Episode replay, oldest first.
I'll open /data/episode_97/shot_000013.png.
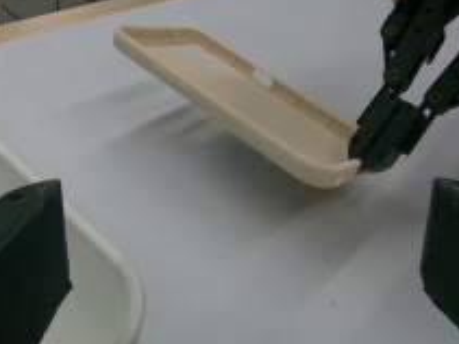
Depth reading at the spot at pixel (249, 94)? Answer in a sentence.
The z-distance from the camera to the spot at pixel (249, 94) is 30.3 centimeters.

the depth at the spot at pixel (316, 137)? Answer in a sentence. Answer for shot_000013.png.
The scene depth at the spot at pixel (316, 137) is 28.1 centimeters.

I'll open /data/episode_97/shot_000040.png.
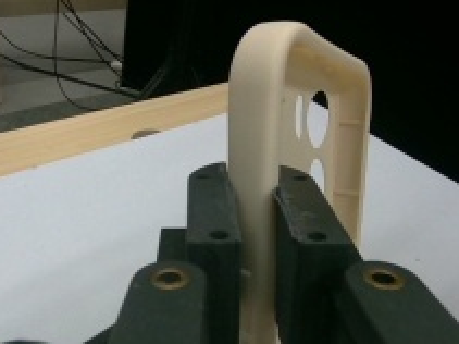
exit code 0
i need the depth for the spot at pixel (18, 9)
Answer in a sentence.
The distance from the camera to the spot at pixel (18, 9) is 148.3 centimeters.

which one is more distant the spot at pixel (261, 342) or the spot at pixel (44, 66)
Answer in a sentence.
Out of the spot at pixel (261, 342) and the spot at pixel (44, 66), the one further from the camera is the spot at pixel (44, 66).

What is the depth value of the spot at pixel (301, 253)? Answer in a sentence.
The distance from the camera to the spot at pixel (301, 253) is 7.7 centimeters.

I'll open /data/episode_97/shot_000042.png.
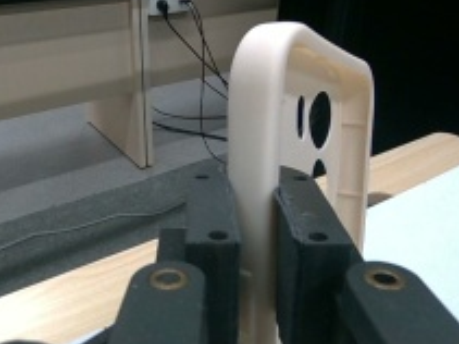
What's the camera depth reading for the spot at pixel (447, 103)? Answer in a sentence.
From the look of it, the spot at pixel (447, 103) is 120.5 centimeters from the camera.

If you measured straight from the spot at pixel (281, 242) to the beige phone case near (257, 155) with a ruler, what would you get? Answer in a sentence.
Between the spot at pixel (281, 242) and the beige phone case near (257, 155), the distance is 2.0 centimeters.

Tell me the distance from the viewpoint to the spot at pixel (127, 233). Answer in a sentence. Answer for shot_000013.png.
From the lens, the spot at pixel (127, 233) is about 24.0 centimeters away.

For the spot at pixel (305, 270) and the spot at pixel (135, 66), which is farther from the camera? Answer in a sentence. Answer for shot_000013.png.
Of the two, the spot at pixel (305, 270) and the spot at pixel (135, 66), the farther is the spot at pixel (135, 66).

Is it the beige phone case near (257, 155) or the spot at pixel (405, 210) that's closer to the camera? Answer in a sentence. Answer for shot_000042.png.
In the comparison between the beige phone case near (257, 155) and the spot at pixel (405, 210), the closer to the camera is the beige phone case near (257, 155).

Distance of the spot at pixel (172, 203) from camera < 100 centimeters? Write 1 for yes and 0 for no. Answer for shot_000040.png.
1

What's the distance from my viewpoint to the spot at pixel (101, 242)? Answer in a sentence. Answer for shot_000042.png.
The spot at pixel (101, 242) sits 140.4 centimeters from the camera.

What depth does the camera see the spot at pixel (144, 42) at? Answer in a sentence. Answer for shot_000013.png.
Relative to the camera, the spot at pixel (144, 42) sits at a depth of 31.3 centimeters.

